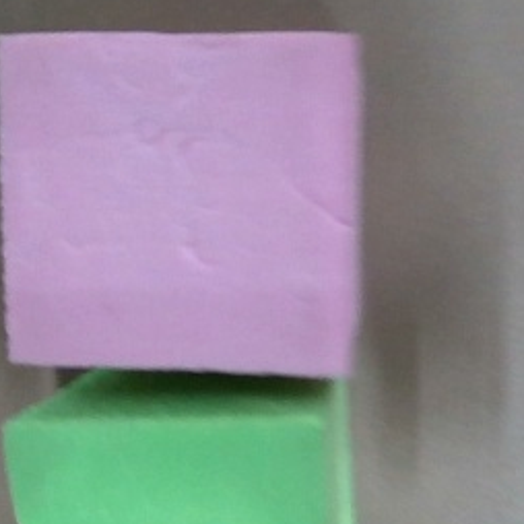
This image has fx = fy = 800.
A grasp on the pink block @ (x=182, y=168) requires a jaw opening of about 62 mm.
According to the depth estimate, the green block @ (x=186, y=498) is 137 mm from the camera.
